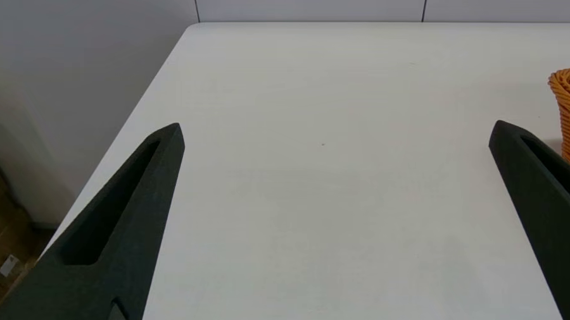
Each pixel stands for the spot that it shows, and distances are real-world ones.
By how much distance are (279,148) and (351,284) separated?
7.17 inches

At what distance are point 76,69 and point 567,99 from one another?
2.568 ft

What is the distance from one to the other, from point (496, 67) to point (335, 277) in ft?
1.441

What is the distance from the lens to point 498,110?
504mm

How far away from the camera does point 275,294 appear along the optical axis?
0.325 meters

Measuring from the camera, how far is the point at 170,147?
0.363 feet

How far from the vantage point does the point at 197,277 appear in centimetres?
34.0

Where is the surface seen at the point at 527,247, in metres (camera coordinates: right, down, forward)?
(0.215, 0.078, 0.348)

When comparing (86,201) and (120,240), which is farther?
(86,201)

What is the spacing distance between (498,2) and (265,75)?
44.1 cm

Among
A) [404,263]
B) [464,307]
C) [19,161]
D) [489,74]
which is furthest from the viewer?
[19,161]

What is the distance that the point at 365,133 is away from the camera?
47.4 centimetres

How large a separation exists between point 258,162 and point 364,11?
0.406 m

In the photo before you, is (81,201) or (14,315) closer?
(14,315)

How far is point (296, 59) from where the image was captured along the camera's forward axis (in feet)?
2.006

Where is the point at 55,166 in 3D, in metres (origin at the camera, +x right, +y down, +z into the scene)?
(-0.513, 0.015, 0.948)

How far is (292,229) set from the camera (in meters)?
0.373

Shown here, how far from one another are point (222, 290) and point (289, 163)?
0.158 meters

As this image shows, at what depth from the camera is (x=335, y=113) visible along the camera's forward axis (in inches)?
19.95

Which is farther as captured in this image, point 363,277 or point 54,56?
point 54,56

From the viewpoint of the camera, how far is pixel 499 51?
2.042 ft

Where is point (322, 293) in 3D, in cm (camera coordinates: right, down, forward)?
(3.0, 10.6, 32.4)

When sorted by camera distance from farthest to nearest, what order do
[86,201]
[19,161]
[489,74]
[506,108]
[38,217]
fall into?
1. [38,217]
2. [19,161]
3. [489,74]
4. [506,108]
5. [86,201]
